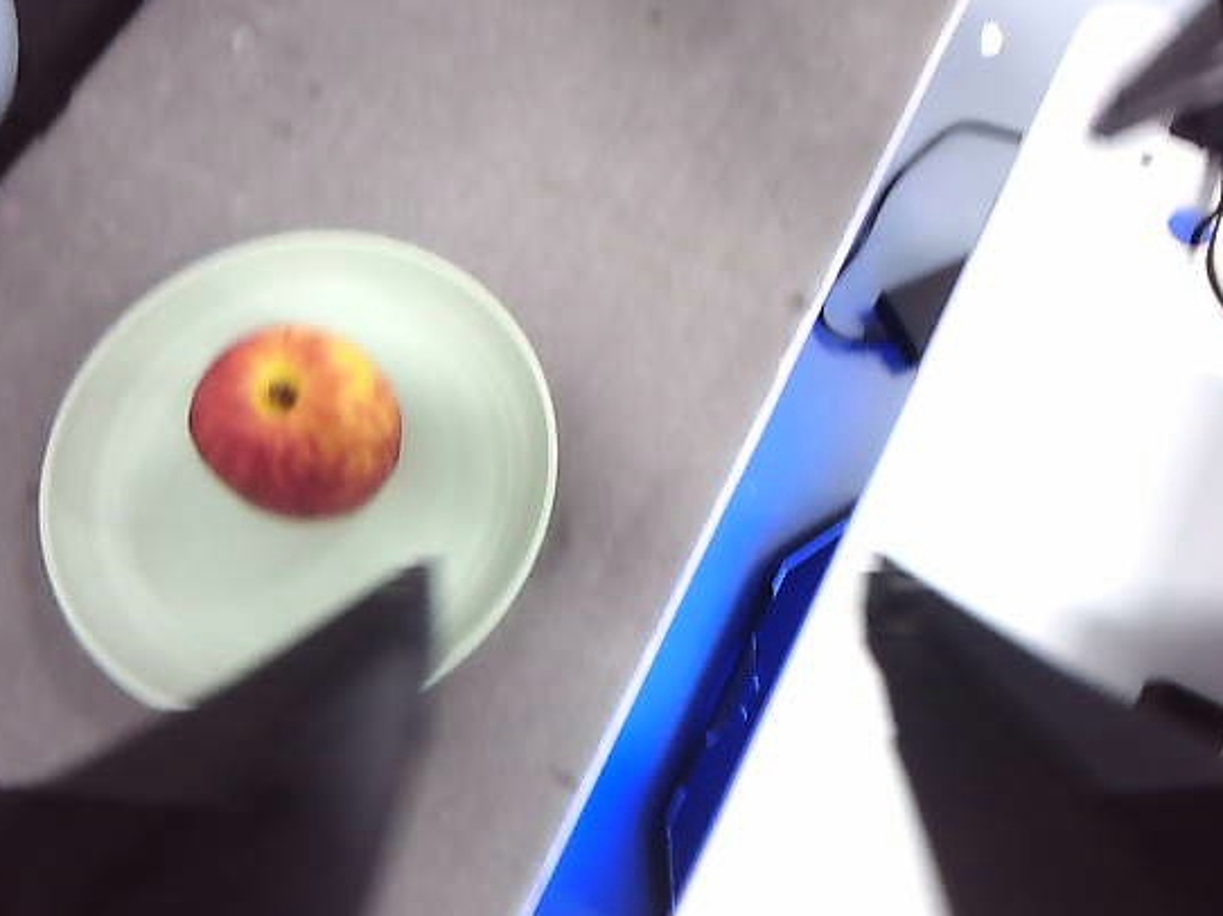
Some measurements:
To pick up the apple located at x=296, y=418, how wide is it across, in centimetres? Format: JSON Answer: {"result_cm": 7.6}
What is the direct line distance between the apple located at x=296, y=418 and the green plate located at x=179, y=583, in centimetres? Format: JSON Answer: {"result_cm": 9.5}
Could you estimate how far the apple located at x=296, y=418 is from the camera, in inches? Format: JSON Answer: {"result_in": 14.6}
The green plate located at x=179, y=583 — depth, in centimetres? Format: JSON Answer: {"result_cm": 40.6}
